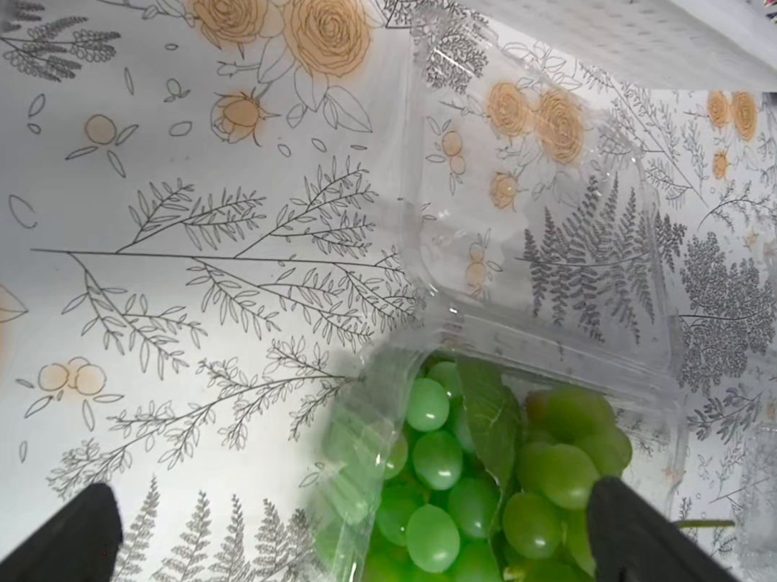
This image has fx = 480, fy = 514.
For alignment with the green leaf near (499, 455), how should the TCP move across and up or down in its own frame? Right: 56 mm, down: 63 mm.
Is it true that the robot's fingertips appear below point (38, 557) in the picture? No.
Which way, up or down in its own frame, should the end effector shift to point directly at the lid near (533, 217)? Down.
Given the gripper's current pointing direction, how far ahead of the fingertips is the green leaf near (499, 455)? 61 mm.
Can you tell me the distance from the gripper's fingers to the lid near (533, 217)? 200 mm.
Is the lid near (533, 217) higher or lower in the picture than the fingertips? Higher.
